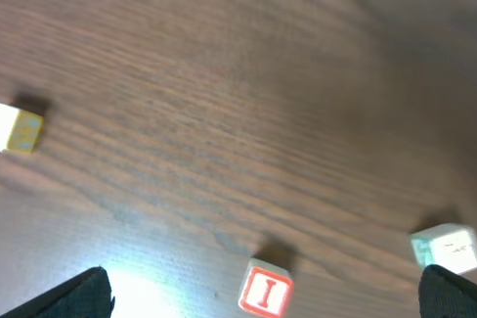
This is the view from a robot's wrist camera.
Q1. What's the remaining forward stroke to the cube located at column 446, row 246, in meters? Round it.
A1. about 0.12 meters

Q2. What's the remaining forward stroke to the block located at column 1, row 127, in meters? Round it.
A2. about 0.14 meters

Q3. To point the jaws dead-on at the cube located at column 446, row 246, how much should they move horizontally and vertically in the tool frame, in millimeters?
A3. right: 135 millimeters; down: 72 millimeters

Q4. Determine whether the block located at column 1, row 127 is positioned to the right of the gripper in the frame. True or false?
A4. false

